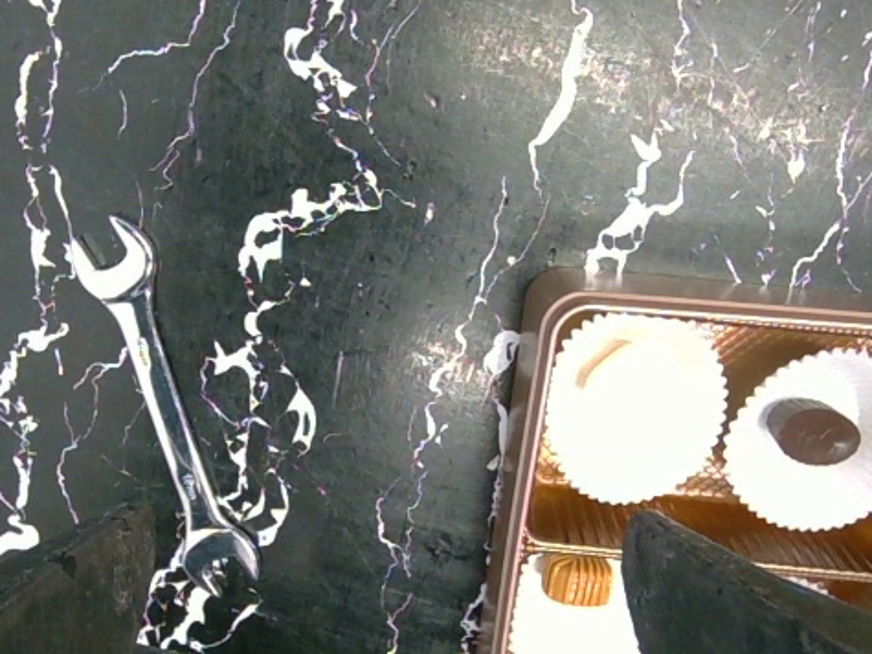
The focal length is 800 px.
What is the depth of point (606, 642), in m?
0.345
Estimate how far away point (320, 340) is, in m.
0.331
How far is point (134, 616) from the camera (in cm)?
14.2
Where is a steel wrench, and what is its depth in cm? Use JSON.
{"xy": [122, 285], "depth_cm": 32.3}
